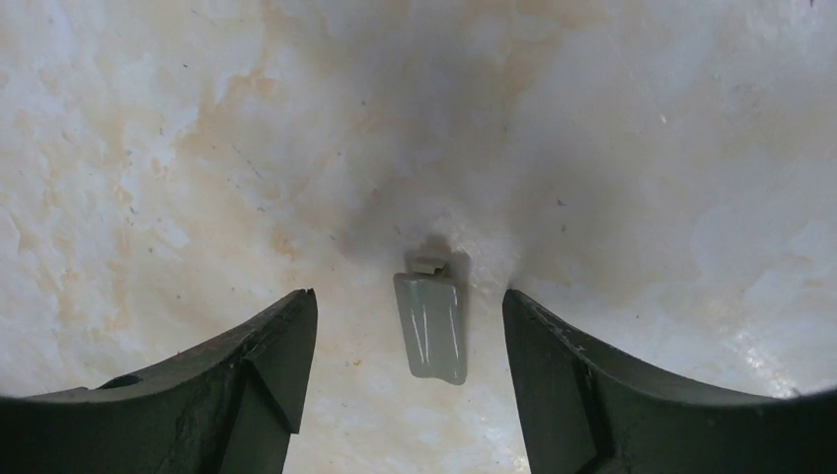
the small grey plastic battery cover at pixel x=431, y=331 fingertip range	2 cm
